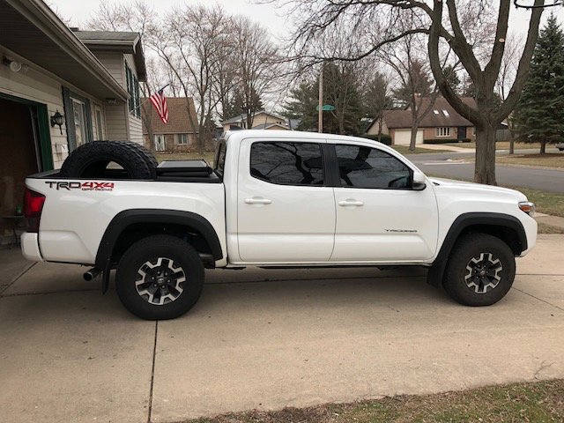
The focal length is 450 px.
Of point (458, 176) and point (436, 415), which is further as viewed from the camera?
point (458, 176)

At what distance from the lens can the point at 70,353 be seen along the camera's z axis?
3660mm

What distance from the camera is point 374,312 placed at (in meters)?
4.64

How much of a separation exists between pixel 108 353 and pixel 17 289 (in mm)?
2230

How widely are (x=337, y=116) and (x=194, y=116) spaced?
16.6 meters

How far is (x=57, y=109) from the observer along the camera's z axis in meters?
8.73

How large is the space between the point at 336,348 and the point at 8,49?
5695 mm

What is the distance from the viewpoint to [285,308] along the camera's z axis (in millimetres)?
4707

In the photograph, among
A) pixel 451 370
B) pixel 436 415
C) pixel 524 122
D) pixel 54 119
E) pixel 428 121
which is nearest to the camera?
pixel 436 415

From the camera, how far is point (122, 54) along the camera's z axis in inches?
590

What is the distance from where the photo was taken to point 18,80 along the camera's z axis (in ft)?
21.6

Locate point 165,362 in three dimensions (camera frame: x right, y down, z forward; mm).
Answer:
(-908, 1175, 3535)

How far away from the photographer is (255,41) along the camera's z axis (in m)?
40.2

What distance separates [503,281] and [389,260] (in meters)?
1.26

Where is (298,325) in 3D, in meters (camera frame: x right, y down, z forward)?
(0.15, 1.07, 4.28)

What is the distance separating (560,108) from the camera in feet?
104

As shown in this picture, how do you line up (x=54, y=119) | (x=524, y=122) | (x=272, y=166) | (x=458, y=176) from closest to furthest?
(x=272, y=166)
(x=54, y=119)
(x=458, y=176)
(x=524, y=122)

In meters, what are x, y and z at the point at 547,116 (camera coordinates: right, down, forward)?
(18.96, -6.76, 32.44)

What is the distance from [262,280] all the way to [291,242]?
1409 millimetres

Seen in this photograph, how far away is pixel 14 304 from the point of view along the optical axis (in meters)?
4.73

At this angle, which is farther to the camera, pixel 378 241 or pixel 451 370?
pixel 378 241

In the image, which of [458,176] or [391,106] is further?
[391,106]

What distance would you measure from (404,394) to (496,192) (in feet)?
8.53
